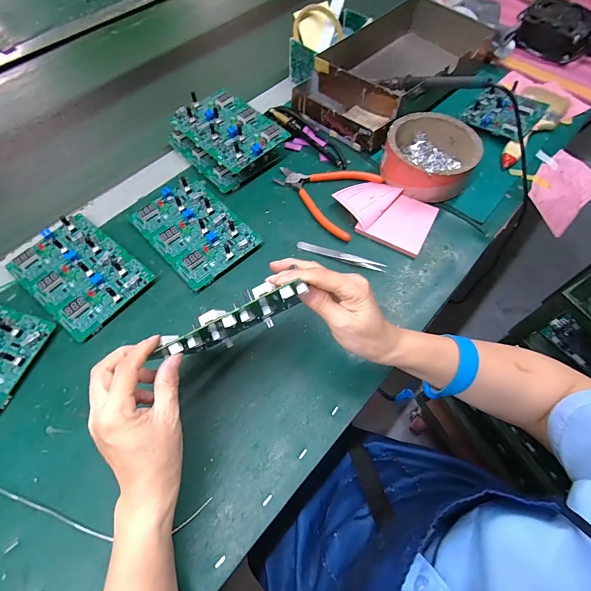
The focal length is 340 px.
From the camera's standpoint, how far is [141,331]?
1.269 feet

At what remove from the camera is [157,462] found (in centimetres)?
24.2

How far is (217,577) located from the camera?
282 mm

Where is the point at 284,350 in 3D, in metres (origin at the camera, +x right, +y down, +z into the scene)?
(-0.012, 0.061, 0.375)

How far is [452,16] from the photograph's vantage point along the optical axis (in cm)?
59.9

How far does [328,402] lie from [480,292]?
3.752 feet

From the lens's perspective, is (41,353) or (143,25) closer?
(41,353)

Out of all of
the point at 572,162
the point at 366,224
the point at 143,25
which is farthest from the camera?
the point at 143,25

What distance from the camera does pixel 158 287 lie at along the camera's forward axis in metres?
0.412

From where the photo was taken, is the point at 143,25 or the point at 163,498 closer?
the point at 163,498

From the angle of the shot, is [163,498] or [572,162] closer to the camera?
[163,498]

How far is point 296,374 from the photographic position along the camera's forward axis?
1.194 feet

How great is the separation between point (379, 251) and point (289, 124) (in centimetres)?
25.3

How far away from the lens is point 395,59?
2.029ft

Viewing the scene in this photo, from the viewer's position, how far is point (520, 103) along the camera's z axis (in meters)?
0.532

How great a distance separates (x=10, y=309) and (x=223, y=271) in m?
0.237

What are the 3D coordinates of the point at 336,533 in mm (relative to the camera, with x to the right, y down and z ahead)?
(48, 279, 404)

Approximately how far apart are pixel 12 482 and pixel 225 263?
0.952ft

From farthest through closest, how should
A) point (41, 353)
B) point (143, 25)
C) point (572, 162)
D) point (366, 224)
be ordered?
point (143, 25)
point (572, 162)
point (366, 224)
point (41, 353)

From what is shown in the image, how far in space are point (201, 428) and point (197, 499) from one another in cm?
6.0

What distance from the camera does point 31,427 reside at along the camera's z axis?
336mm

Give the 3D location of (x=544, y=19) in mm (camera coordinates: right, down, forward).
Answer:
(442, -491, 610)

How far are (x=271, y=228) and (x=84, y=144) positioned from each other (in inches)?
13.85
